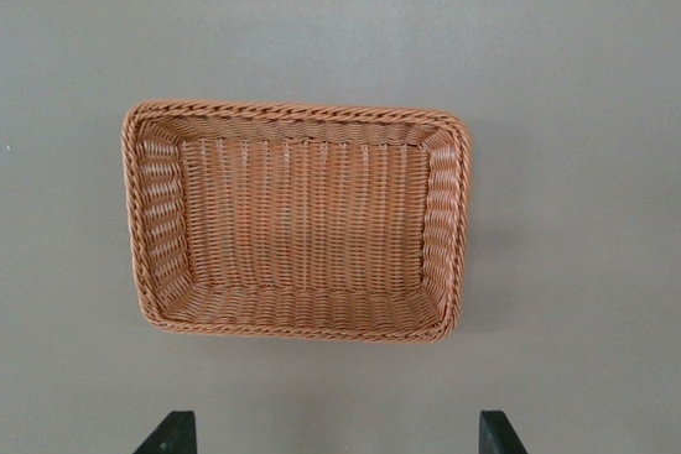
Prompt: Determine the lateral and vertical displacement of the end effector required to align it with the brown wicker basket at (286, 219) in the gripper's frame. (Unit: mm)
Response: Left by 85 mm, up by 52 mm.

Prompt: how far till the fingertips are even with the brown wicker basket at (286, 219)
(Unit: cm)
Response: 39.4 cm.

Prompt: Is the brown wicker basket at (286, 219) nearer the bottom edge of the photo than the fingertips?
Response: No.

